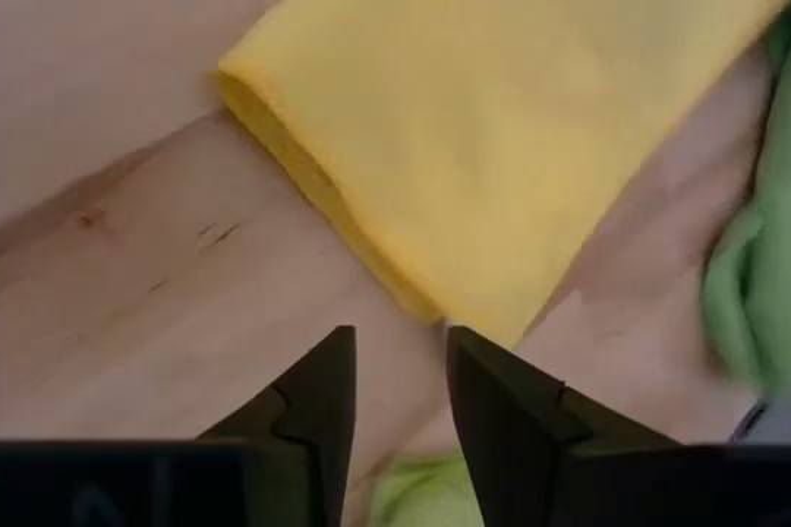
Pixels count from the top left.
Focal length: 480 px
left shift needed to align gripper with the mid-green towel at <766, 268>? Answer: no
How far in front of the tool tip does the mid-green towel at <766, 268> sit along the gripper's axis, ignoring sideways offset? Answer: 6.3 inches.
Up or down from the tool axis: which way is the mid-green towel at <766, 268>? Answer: Down.
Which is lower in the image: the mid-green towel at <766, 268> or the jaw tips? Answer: The jaw tips.
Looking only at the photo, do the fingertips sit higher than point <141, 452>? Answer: Yes.
